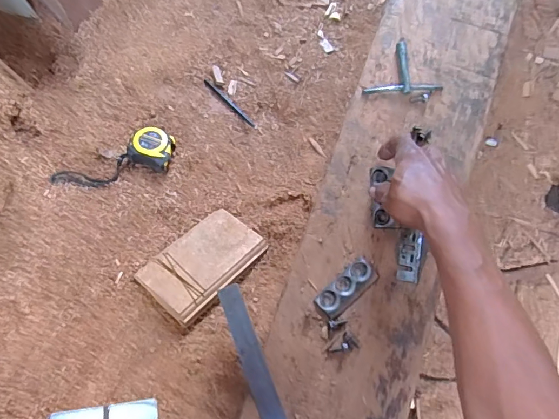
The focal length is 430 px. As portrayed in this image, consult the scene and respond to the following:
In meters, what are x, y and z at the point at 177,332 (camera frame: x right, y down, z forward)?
(-0.131, 0.157, 0.544)

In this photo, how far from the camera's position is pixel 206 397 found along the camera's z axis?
1.717 ft

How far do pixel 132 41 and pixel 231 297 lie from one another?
0.58 metres

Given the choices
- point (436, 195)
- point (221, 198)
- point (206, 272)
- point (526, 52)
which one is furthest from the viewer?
point (526, 52)

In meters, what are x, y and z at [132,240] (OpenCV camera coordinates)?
(-0.213, 0.045, 0.605)

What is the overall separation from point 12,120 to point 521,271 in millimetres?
1191

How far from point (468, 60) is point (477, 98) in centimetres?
5.7

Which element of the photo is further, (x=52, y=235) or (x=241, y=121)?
(x=241, y=121)

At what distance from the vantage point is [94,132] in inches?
26.44

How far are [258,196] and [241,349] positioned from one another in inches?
9.52

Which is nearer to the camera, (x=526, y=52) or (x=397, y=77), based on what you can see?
(x=397, y=77)

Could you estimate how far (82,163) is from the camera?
65.6 cm

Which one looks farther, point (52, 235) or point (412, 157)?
point (52, 235)

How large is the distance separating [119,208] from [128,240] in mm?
54

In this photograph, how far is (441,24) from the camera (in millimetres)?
603

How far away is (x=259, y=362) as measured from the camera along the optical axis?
502 millimetres

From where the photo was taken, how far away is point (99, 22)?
80.8 cm

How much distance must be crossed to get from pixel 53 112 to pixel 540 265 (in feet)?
3.88

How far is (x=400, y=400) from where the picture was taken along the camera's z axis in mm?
504

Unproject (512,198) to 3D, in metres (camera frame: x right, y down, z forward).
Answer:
(0.602, -0.031, 1.170)

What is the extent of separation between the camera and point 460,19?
24.05 inches

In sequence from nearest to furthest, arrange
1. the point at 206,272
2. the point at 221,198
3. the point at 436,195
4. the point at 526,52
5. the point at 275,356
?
1. the point at 436,195
2. the point at 275,356
3. the point at 206,272
4. the point at 221,198
5. the point at 526,52

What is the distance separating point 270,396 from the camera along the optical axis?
1.622 ft
